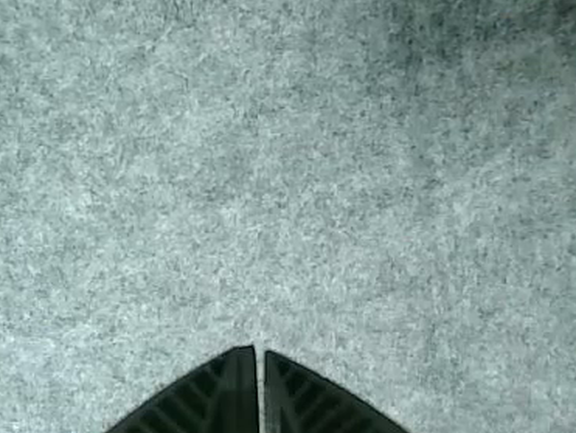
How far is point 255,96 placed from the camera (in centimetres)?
20.8

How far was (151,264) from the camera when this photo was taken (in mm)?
225

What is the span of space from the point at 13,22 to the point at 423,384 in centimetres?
16.7

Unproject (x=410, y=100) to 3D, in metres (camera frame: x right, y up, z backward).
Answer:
(0.035, 0.033, -0.201)

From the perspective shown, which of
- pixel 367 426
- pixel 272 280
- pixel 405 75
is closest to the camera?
pixel 367 426

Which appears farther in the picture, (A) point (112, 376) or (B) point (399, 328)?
(A) point (112, 376)

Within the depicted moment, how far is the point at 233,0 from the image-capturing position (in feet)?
0.665

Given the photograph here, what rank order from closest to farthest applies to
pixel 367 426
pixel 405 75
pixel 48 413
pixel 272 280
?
pixel 367 426 < pixel 405 75 < pixel 272 280 < pixel 48 413

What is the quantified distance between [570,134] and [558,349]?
6.4cm

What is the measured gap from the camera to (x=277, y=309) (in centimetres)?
22.2

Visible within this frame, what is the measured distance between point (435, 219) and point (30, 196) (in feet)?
0.420

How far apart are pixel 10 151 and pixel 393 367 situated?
13.9 centimetres

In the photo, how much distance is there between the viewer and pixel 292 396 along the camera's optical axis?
119mm

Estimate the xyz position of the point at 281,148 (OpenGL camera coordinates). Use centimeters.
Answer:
(-0.2, 2.0, -21.0)

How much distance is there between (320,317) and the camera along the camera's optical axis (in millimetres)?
220

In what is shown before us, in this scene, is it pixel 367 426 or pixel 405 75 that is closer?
pixel 367 426

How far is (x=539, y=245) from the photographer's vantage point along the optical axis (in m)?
0.203

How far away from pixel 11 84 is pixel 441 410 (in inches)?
6.62

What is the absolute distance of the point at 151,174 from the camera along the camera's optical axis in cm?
21.8

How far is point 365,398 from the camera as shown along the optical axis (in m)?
0.223

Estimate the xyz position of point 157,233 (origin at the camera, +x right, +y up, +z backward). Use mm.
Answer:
(-41, -5, -223)

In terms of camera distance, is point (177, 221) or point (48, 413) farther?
point (48, 413)

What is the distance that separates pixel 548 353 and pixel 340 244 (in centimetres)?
7.1
